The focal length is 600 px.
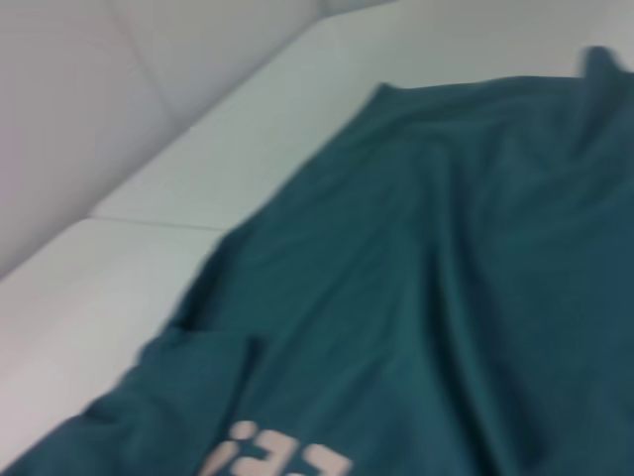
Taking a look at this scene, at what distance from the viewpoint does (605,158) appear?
457mm

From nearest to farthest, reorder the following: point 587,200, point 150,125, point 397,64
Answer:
1. point 587,200
2. point 397,64
3. point 150,125

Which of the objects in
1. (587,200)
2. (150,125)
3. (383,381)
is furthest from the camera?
(150,125)

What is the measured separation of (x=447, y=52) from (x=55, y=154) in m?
0.550

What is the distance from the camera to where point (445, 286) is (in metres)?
0.407

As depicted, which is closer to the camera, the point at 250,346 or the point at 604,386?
the point at 604,386

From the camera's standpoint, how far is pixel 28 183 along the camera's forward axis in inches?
32.65

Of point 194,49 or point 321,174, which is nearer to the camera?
point 321,174

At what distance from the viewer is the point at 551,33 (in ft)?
2.229

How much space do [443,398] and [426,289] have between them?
9.8cm

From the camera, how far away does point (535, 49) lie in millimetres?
666

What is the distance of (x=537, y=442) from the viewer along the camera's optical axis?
299 mm

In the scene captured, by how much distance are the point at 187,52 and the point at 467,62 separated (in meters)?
0.468

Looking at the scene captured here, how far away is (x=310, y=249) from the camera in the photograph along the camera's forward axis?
53.0cm

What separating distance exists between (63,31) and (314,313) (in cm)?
60.5

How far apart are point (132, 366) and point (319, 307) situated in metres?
0.170

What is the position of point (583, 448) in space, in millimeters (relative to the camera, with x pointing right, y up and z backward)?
(124, -99, -288)

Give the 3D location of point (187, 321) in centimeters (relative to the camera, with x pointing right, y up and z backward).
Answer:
(-11.1, -6.7, -49.7)

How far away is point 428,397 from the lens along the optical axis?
13.52 inches

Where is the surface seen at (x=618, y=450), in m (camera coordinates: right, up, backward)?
(0.137, -0.097, -0.281)

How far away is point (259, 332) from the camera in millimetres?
463

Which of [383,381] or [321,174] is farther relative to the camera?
[321,174]

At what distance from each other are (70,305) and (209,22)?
1.799 ft
